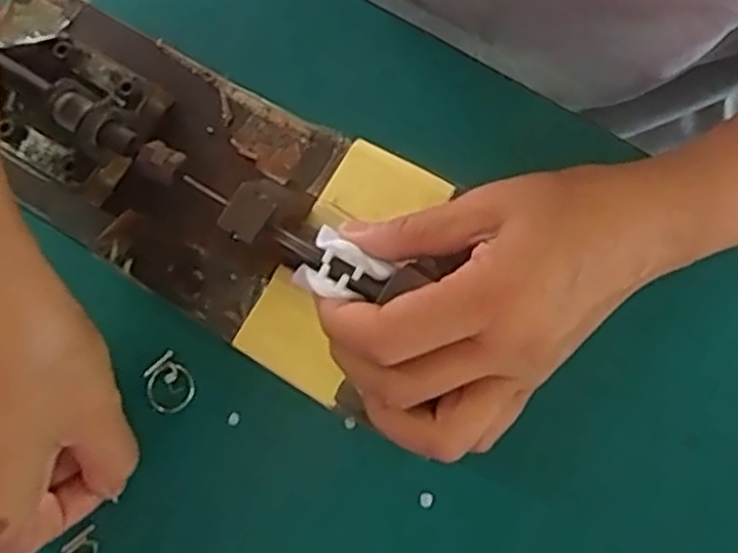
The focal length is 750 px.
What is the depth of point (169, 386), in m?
0.327
